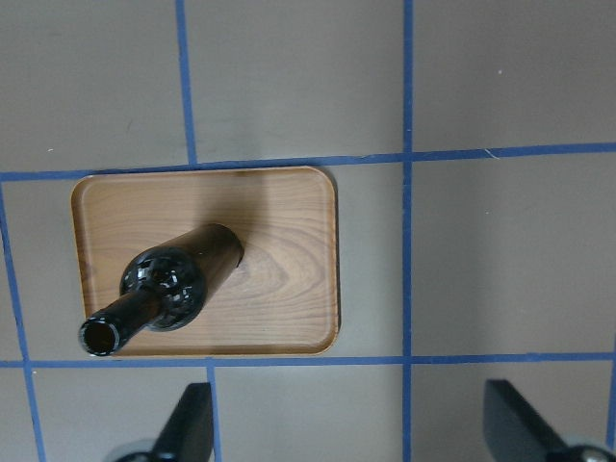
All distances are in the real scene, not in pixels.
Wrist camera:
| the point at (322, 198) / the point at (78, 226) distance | 298 millimeters |
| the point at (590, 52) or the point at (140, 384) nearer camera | the point at (590, 52) |
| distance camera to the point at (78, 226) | 540 millimeters |
